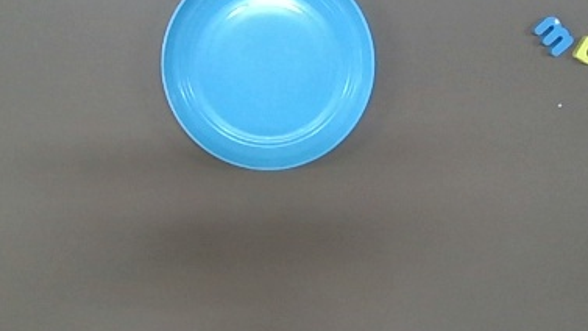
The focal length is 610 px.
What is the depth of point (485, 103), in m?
0.60
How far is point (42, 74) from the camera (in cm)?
58.5
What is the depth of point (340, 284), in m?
0.63
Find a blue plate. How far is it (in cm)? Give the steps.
Location: (267, 52)
Opposite edges: (162, 63), (373, 63)
Span in pixels = 373 - 162 = 211 px
Actual span ~ 19.6 cm
Depth = focal length * actual span / span in pixels = 610 * 19.6 / 211 = 56.7 cm
